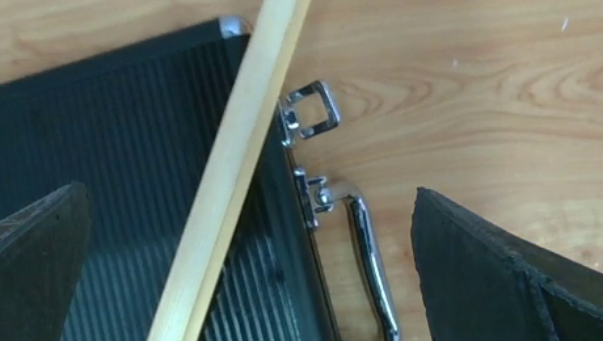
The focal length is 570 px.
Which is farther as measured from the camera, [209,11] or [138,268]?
[209,11]

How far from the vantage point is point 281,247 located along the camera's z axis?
271mm

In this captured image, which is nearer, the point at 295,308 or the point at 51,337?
the point at 51,337

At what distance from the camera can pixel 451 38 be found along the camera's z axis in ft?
1.098

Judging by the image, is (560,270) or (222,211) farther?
(222,211)

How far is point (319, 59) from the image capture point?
0.340 m

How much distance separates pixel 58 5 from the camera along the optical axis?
351mm

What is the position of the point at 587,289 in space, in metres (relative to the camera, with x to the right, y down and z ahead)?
(0.043, 0.018, 0.090)

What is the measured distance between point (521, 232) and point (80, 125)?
0.247 m

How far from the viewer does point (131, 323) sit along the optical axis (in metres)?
0.275

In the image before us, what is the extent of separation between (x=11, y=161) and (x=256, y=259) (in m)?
0.138

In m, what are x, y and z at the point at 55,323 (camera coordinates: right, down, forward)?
(-0.054, 0.034, 0.123)

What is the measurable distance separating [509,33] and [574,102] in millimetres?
53

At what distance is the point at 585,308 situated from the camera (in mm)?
81

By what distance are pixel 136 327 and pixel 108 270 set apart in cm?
3.1

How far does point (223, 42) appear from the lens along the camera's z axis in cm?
27.4

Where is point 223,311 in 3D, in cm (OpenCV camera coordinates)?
(-3.8, 6.7, 27.4)

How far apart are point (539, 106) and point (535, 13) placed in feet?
0.177

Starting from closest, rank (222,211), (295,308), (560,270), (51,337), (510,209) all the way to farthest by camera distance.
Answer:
1. (560,270)
2. (51,337)
3. (222,211)
4. (295,308)
5. (510,209)

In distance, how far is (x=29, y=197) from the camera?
11.10 inches

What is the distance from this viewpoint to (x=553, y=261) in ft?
0.337

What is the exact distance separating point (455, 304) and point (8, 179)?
0.805ft

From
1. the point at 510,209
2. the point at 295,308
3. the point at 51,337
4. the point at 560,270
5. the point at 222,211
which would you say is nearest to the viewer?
the point at 560,270
